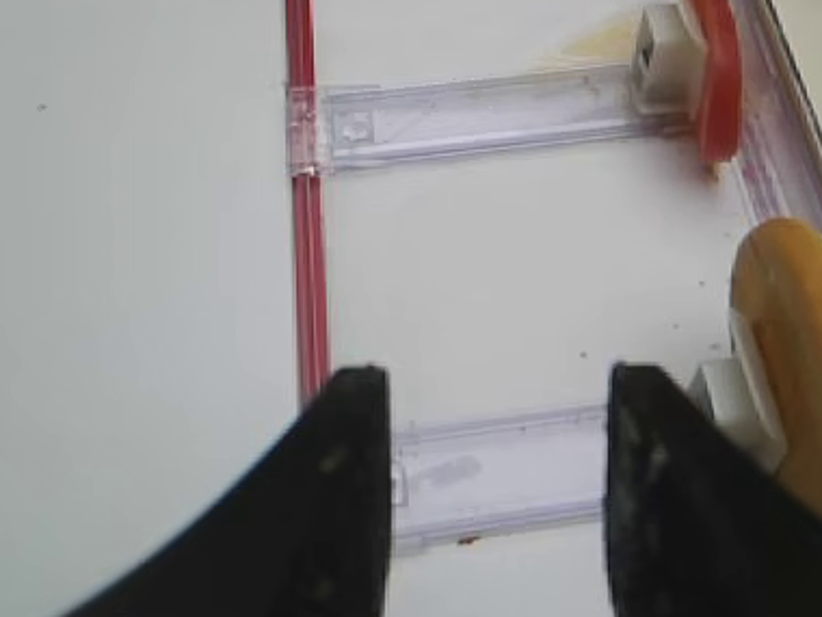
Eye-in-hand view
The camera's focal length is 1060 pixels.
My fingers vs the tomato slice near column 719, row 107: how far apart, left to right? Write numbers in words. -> eight centimetres to the right
